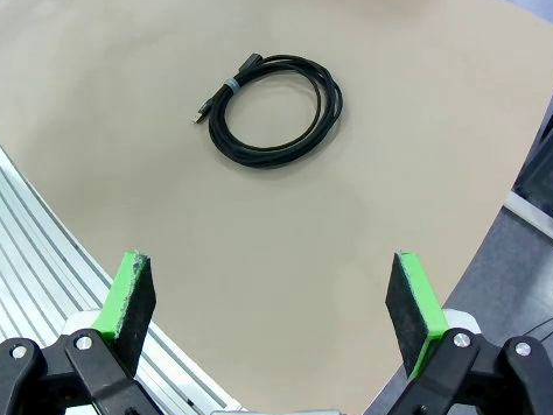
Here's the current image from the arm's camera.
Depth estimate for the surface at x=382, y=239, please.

about 39.5 centimeters

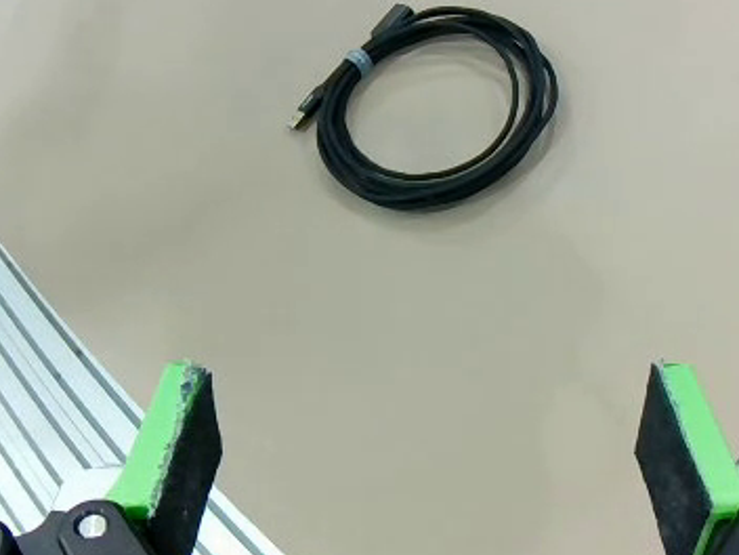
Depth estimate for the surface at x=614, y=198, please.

about 41.7 centimeters

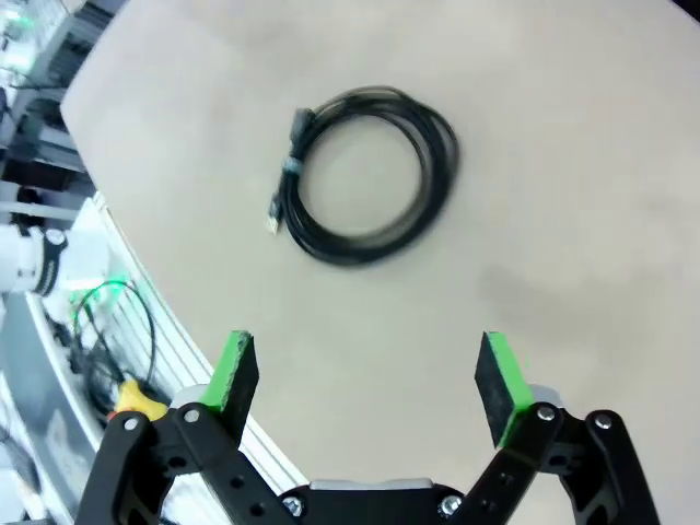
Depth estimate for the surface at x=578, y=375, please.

about 25.9 centimeters

